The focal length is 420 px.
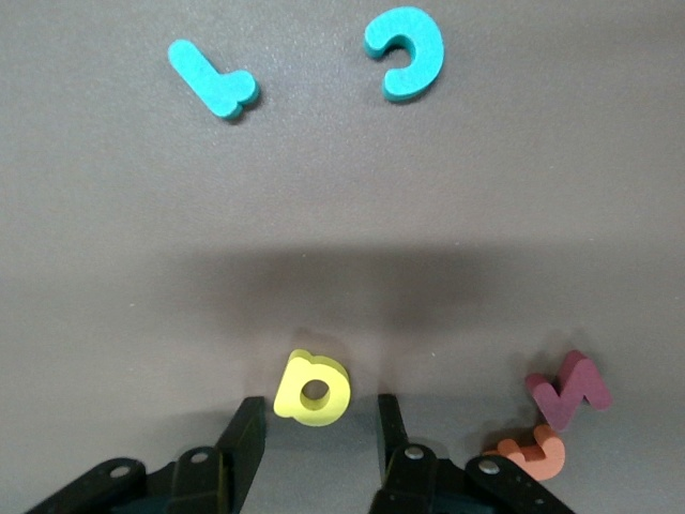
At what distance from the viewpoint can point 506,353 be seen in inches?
5.97

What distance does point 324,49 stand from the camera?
0.422 feet

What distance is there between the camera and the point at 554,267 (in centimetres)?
14.5

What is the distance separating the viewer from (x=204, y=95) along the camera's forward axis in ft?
0.407

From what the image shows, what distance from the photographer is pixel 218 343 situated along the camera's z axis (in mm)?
149

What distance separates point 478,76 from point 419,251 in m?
0.059

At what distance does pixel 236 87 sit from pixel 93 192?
60 millimetres

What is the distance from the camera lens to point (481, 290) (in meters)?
0.146

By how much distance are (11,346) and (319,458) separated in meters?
0.119

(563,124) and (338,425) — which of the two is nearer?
(563,124)

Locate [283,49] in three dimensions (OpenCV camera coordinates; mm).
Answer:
(-20, -66, 129)

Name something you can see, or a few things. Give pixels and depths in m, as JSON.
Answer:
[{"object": "orange letter", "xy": [531, 452], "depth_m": 0.156}, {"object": "dark red letter", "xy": [568, 389], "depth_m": 0.146}]

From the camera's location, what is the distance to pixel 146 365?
0.492ft

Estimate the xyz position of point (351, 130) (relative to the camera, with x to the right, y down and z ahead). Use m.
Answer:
(0.002, -0.043, 0.134)

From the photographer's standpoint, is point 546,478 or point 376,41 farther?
point 546,478

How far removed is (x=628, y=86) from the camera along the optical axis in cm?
13.2

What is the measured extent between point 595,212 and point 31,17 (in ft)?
0.624
